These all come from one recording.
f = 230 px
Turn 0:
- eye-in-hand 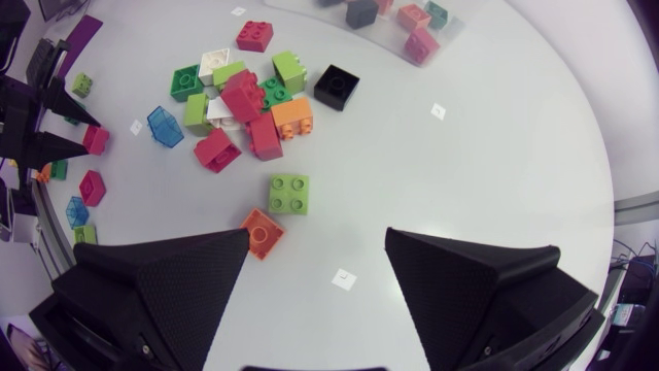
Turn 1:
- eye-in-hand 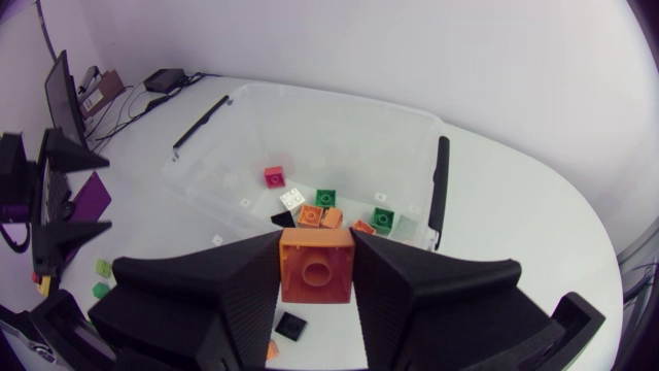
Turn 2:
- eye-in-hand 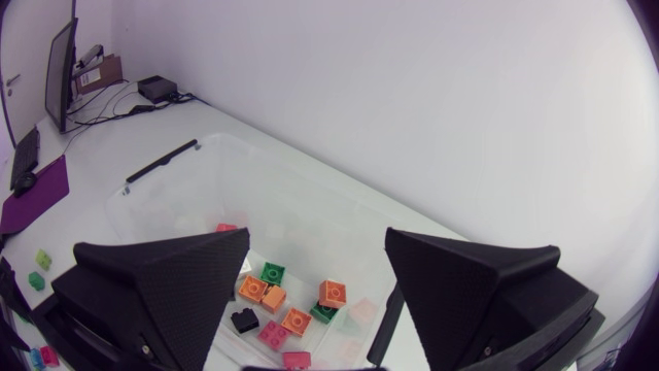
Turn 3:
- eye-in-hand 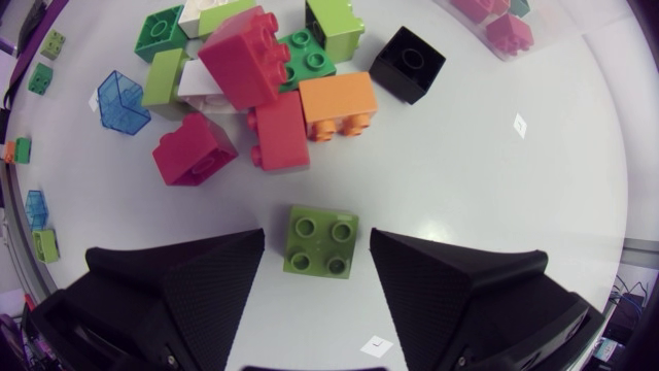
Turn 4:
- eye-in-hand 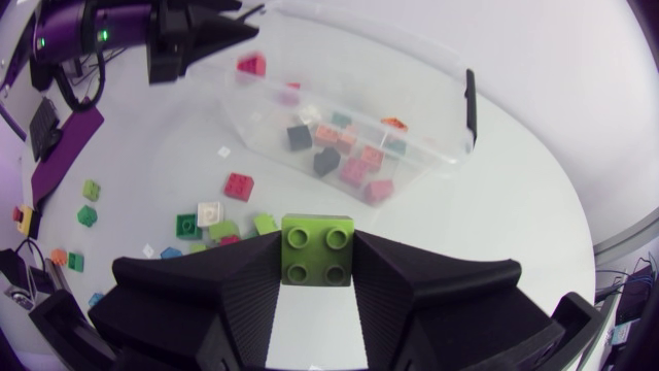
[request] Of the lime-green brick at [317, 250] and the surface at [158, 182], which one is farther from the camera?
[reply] surface at [158, 182]
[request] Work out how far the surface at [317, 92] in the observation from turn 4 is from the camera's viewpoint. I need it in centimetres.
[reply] 37.7
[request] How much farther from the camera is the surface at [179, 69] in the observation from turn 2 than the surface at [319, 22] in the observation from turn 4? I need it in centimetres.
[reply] 51.4
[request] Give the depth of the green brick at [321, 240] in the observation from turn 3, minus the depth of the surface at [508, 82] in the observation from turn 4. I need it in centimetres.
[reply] -30.2
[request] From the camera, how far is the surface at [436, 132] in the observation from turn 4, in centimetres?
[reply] 24.5
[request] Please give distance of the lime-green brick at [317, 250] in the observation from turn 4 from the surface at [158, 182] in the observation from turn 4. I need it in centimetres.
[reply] 34.2
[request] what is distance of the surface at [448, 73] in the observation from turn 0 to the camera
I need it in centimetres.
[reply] 23.6
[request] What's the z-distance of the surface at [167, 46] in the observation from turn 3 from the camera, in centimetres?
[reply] 10.5
